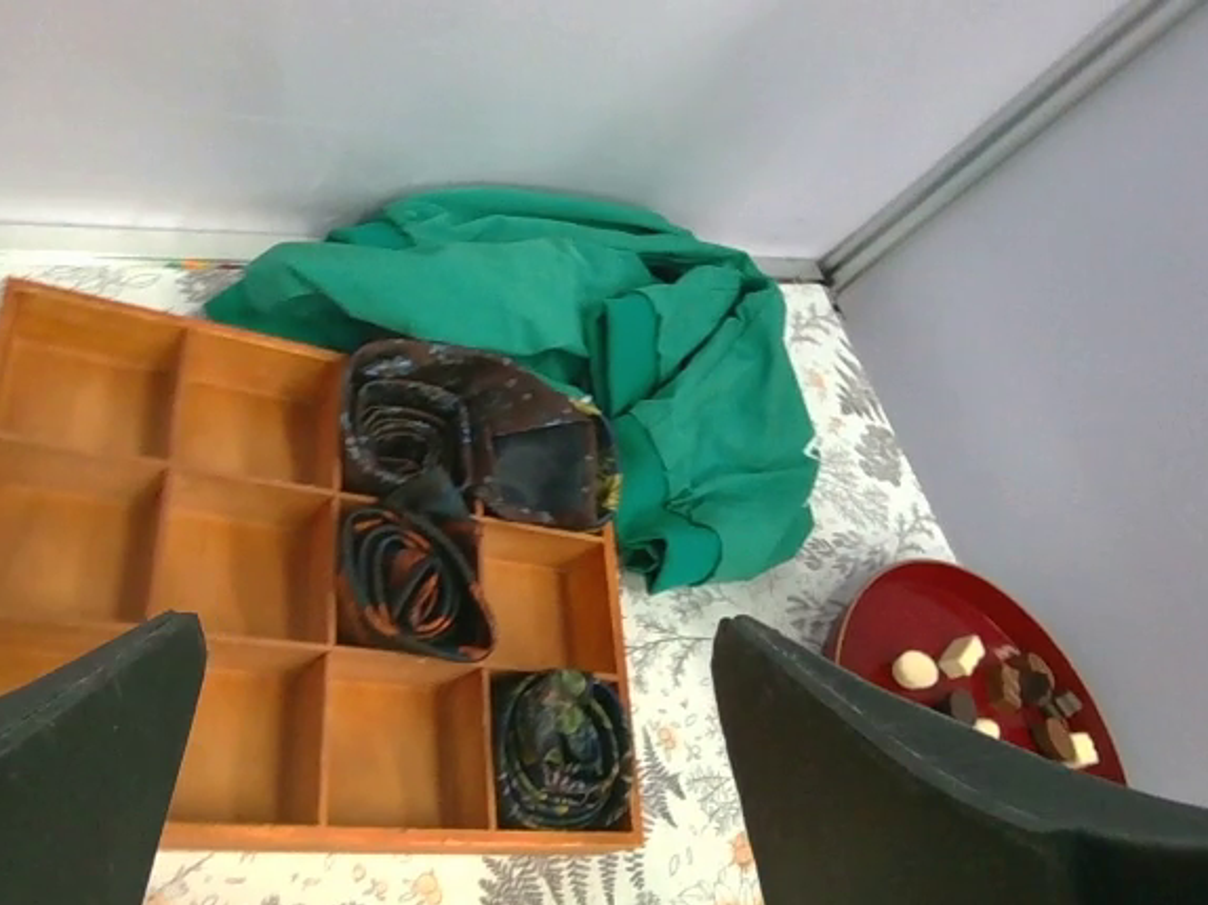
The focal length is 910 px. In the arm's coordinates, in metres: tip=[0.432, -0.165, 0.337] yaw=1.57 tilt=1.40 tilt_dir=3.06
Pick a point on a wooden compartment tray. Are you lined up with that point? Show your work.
Wooden compartment tray: at (148, 495)
Spot straight below the gripper: (152, 874)
Error right in the picture ≈ -0.035 m
Error up in the picture ≈ 0.173 m
Picture right, in the arm's axes = (cos(yaw), sin(yaw)) = (cos(1.57), sin(1.57)) = (0.001, 1.000)
Picture up, in the arm's axes = (-sin(yaw), cos(yaw)) = (-1.000, 0.001)
Move = error right · picture right + error up · picture up = -0.035 · (0.001, 1.000) + 0.173 · (-1.000, 0.001) = (-0.173, -0.035) m
Goal = tip + move = (0.432, -0.165) + (-0.173, -0.035) = (0.259, -0.200) m
Distance to move = √((-0.173)² + (-0.035)²) = 0.177 m
Lined up (within 0.02 m)? 0.177 ≥ 0.02, so no
